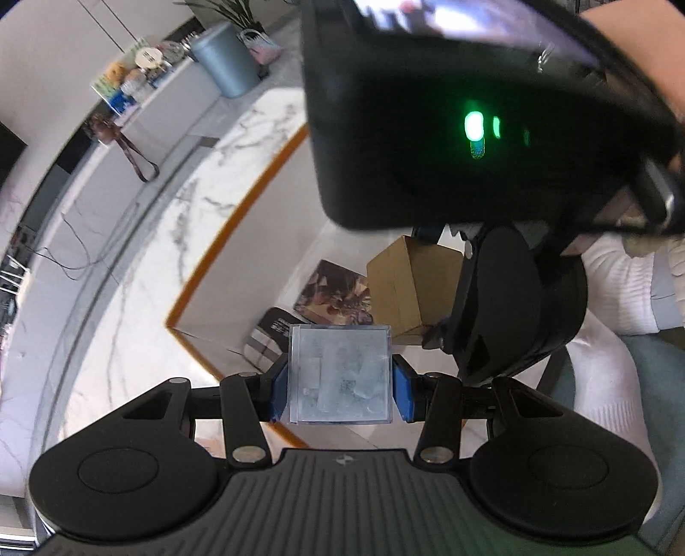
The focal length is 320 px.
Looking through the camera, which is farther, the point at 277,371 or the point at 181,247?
the point at 181,247

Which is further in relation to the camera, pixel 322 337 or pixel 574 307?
pixel 322 337

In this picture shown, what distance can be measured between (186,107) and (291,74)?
56.9 cm

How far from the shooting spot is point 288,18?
1699 mm

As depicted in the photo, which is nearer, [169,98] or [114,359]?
[114,359]

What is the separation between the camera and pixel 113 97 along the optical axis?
1.114 m

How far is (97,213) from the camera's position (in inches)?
46.42

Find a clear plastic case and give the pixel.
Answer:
(341, 374)

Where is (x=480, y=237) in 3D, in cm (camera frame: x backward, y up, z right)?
(-9.9, 1.6, 4.5)

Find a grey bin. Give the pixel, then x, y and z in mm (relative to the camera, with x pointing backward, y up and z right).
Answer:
(225,60), at (-1184, 1081, -571)

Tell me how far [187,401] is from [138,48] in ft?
6.332

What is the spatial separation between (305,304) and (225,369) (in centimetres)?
9.7

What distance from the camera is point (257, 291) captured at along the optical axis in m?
0.286

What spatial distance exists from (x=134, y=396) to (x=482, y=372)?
42.6cm

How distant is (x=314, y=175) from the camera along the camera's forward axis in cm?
28.5

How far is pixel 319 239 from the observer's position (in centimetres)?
32.9

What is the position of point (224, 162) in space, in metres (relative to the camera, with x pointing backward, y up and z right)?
(-0.461, 0.196, -0.190)

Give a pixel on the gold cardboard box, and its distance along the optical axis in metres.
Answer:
(407, 282), 0.179 metres

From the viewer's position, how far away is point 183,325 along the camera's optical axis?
223 millimetres

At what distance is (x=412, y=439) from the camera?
23.2cm
